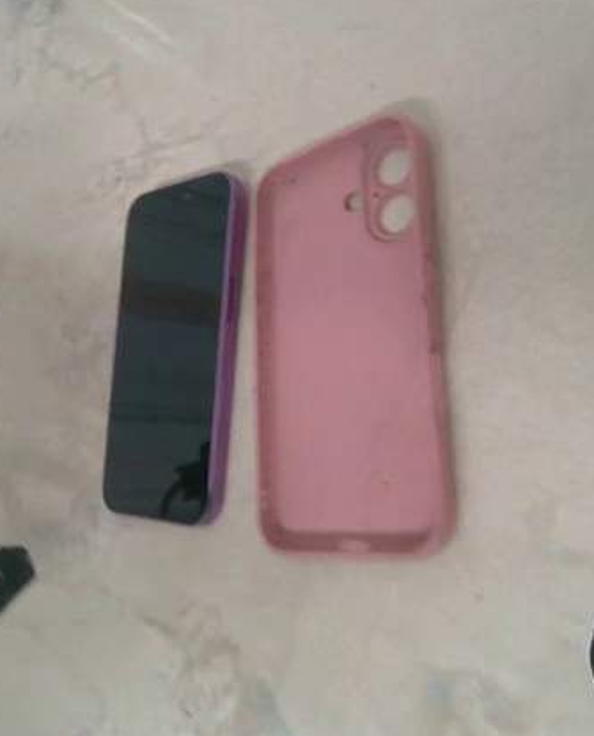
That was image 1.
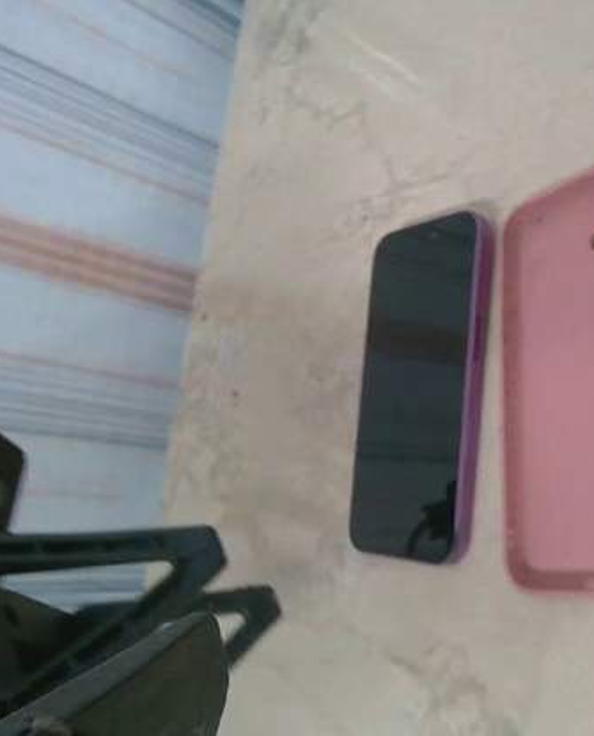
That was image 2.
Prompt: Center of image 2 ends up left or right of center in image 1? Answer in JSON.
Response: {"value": "left"}

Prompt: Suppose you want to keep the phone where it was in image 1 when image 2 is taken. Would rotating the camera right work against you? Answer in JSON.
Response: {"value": "no"}

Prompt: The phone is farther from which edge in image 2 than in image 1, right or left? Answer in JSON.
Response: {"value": "left"}

